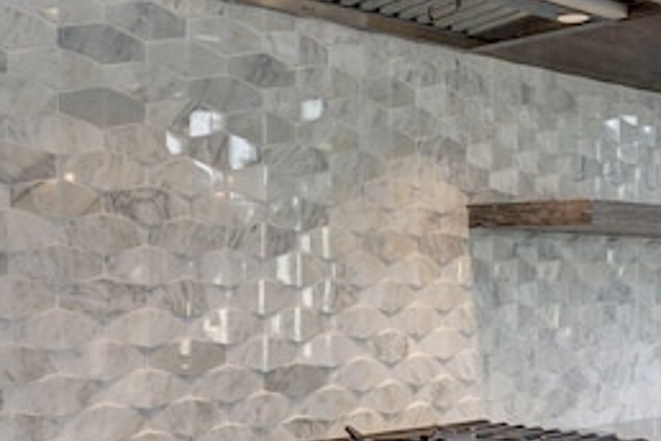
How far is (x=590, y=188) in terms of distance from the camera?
246 cm

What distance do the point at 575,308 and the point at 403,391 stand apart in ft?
1.74

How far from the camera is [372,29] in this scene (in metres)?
2.07

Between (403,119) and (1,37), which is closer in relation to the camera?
(1,37)

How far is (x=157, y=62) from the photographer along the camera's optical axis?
1803mm

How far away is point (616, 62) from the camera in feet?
7.61

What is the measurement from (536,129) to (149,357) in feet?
3.42

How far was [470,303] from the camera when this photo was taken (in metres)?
2.21

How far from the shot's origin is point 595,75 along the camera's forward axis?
246 centimetres

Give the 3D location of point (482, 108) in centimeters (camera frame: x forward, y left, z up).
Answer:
(226, -32, 23)

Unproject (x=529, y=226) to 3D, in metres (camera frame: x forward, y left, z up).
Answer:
(2.10, -0.39, -0.01)

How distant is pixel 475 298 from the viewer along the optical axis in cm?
222

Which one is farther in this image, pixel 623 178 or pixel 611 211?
pixel 623 178

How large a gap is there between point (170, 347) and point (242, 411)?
179mm

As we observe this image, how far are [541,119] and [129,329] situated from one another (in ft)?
3.55

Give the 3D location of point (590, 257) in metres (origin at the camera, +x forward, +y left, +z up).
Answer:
(2.45, -0.60, -0.08)

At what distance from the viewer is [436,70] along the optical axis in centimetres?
219

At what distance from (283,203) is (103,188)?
1.08ft

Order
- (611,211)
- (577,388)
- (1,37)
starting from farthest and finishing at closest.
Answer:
(577,388)
(611,211)
(1,37)

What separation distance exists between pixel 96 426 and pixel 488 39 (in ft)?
3.49

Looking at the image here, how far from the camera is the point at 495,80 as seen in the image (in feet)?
7.51

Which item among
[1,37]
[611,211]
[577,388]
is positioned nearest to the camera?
[1,37]
